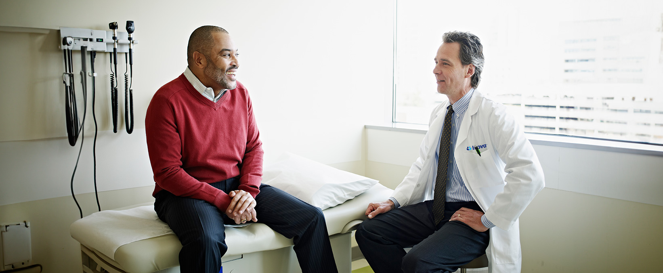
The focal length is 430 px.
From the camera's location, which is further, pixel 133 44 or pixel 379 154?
pixel 379 154

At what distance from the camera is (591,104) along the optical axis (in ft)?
7.19

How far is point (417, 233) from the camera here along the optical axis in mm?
1860

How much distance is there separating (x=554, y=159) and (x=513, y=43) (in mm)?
760

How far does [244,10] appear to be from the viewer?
2566 millimetres

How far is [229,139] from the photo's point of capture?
6.25ft

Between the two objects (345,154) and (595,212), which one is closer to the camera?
(595,212)

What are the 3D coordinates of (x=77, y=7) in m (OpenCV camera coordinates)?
(-1.20, -0.61, 2.02)

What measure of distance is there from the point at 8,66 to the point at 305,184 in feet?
4.66

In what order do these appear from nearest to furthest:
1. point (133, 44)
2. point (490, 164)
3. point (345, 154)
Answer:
point (490, 164) → point (133, 44) → point (345, 154)

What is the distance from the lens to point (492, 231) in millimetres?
1652

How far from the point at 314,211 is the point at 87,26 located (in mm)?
1402

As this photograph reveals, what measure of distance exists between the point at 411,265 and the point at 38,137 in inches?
69.2

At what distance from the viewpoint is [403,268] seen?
1.63 meters

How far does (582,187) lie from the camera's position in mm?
2038

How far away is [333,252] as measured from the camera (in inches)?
80.0

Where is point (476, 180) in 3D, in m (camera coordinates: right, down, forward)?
(0.59, 0.18, 1.76)

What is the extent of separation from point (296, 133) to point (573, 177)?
1632 mm

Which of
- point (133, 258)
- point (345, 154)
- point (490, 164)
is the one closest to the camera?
point (133, 258)

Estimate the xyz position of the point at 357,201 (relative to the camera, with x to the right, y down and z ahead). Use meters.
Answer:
(0.13, 0.33, 2.16)

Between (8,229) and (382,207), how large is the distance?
5.54 ft

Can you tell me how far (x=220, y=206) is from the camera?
1.75 m
